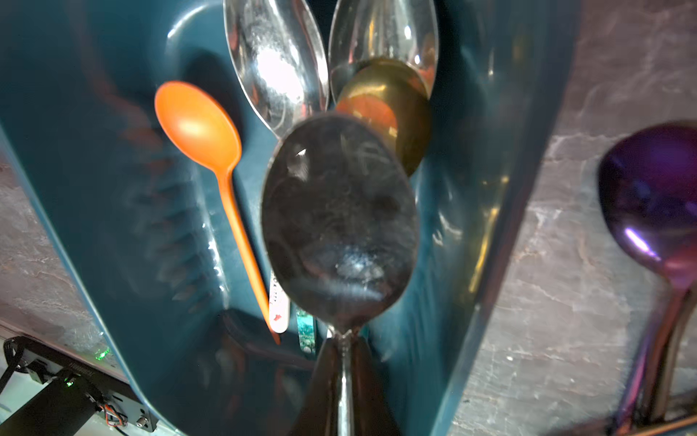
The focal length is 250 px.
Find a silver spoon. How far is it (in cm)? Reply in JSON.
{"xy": [378, 29], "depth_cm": 8.5}
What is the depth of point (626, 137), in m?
0.099
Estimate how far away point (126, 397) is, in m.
0.298
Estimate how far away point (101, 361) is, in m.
0.293
